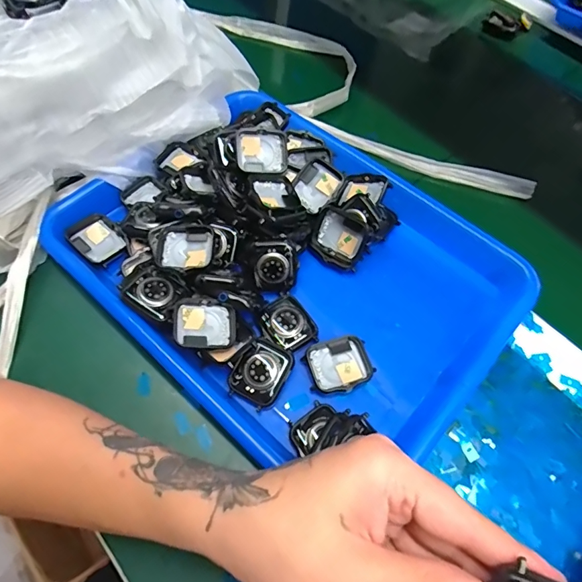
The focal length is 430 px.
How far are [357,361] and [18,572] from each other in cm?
78.3

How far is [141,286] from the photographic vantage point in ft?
1.027

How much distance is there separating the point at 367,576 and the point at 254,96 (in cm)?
39.7

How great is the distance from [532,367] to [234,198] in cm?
26.3

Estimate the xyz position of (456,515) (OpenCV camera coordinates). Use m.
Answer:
(0.067, 0.091, 0.176)

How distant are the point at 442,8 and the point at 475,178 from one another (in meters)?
0.542

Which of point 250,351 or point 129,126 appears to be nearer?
point 250,351

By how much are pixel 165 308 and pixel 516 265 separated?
272 mm

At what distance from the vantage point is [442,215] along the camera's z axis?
37.0 centimetres

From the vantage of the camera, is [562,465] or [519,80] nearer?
[562,465]

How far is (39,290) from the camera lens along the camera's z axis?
0.348m

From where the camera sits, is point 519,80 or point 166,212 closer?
point 166,212

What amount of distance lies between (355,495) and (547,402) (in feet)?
0.700

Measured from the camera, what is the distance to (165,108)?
1.243 ft

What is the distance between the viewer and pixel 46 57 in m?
0.300

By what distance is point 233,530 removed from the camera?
185 millimetres

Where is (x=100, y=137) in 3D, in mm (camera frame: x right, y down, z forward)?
(-154, -124, 349)

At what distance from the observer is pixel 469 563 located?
18.4 centimetres

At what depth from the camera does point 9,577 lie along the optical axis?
72.0 centimetres

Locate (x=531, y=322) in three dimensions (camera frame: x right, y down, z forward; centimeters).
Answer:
(19.3, 2.5, 34.8)

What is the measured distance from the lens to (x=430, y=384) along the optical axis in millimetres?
317

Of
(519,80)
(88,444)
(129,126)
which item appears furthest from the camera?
(519,80)

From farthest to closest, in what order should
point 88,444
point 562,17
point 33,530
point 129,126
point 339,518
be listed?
point 33,530 > point 562,17 > point 129,126 > point 88,444 > point 339,518
